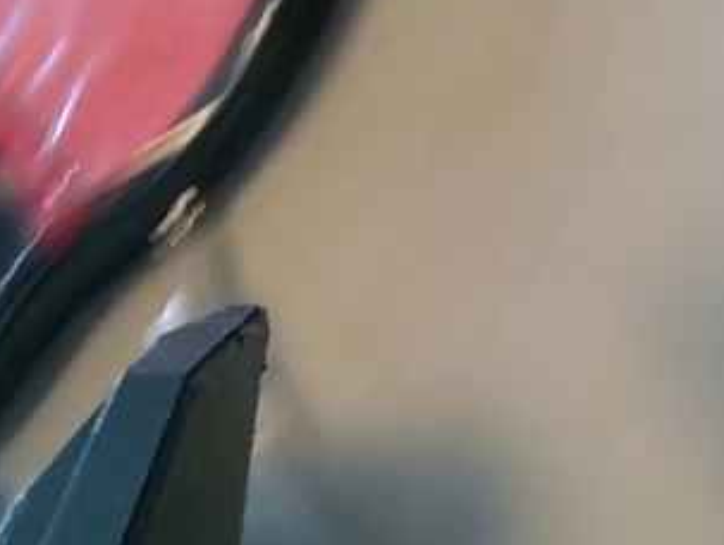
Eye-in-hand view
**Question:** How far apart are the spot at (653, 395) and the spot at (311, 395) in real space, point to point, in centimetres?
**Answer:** Approximately 9.2 centimetres

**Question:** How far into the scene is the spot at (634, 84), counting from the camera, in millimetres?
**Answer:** Approximately 200 millimetres

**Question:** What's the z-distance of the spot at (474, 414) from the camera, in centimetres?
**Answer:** Approximately 21.7 centimetres

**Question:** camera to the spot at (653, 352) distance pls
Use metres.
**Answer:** Approximately 0.192 metres

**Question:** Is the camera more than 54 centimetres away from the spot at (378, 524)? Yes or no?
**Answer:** No

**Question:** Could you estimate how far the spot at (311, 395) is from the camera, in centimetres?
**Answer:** Approximately 24.6 centimetres

